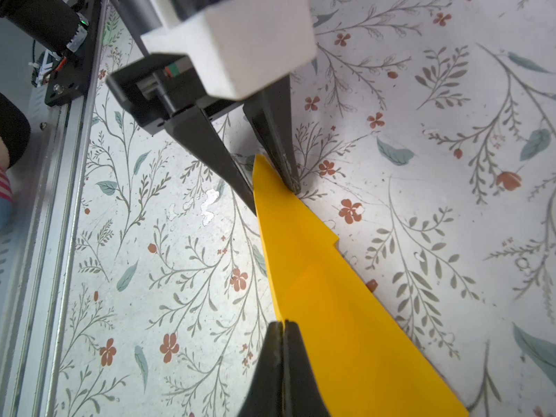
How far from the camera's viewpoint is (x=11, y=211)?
0.300m

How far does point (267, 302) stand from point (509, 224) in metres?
0.156

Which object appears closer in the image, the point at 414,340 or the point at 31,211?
the point at 414,340

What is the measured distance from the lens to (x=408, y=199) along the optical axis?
0.152 m

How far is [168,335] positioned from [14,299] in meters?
0.200

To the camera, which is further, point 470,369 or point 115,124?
point 115,124

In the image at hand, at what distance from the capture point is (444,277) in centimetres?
13.6

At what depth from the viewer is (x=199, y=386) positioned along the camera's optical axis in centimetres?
17.0

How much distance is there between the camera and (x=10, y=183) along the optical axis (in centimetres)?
31.8

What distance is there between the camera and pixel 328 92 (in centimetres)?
19.2

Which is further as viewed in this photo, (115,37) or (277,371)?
(115,37)

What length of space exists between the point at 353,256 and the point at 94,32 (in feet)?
1.477

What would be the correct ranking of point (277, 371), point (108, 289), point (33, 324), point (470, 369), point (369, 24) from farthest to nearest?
point (33, 324), point (108, 289), point (369, 24), point (470, 369), point (277, 371)

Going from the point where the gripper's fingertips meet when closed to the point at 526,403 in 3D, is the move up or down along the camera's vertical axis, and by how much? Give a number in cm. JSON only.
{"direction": "down", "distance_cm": 4.2}

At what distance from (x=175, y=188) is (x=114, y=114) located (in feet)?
0.476

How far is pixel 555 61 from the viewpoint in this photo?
142mm

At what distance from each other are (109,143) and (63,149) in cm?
7.9

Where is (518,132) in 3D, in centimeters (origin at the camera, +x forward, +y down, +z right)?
(13.9, -4.5, 15.1)

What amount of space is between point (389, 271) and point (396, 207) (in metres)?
0.039

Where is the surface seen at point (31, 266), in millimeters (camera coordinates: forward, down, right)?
(263, 58, -267)

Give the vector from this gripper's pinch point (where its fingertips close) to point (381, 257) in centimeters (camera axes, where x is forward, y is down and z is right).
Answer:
(5.5, -1.9, 6.5)

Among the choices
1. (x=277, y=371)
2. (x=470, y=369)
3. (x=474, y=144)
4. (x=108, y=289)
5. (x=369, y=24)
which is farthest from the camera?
(x=108, y=289)

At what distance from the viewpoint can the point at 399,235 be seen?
0.490ft

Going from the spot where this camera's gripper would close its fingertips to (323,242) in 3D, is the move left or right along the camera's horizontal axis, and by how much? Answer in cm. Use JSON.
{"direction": "right", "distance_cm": 2.9}

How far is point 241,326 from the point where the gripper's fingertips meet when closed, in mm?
86

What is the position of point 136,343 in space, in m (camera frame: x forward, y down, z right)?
(0.197, 0.103, -0.115)

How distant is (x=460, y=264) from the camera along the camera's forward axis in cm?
13.5
